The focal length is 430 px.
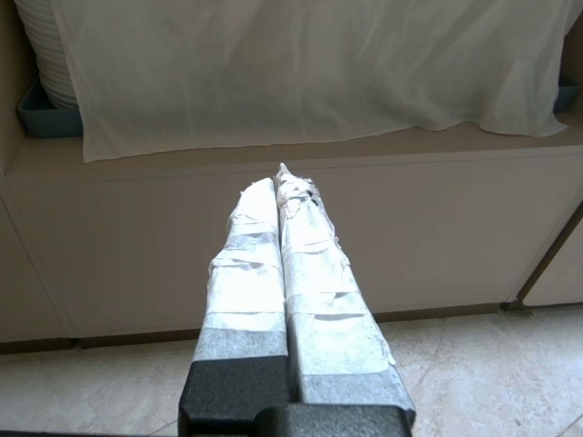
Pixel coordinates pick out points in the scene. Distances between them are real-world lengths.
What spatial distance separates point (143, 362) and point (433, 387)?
1.701 ft

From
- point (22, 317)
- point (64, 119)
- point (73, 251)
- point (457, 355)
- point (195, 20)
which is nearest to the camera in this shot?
point (195, 20)

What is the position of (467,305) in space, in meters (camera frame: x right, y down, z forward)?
(0.331, 0.166, 0.853)

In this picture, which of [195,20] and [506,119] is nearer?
[195,20]

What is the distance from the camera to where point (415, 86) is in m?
0.600

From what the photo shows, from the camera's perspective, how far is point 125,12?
47.0 centimetres

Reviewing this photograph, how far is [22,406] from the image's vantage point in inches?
26.65

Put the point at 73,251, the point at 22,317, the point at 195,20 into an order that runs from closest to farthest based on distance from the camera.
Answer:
the point at 195,20, the point at 73,251, the point at 22,317

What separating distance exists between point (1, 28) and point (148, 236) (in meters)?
0.332

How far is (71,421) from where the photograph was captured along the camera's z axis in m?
0.672

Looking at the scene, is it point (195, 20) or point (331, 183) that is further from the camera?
point (331, 183)

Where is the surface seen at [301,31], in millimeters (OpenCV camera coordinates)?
(11, -233, 531)

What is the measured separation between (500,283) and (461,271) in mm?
101

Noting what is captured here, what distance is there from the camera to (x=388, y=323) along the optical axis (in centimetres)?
85.9

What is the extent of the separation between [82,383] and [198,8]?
2.106 feet

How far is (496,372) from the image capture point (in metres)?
0.814

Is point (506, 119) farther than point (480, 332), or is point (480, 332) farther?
point (480, 332)

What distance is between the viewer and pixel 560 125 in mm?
640

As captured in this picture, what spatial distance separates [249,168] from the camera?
0.549 metres

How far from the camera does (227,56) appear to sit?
0.534 metres

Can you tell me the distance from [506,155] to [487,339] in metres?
0.405

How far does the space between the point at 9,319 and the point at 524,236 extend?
0.859m

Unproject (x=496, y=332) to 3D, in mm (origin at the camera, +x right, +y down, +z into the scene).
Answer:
(392, 220, 872)
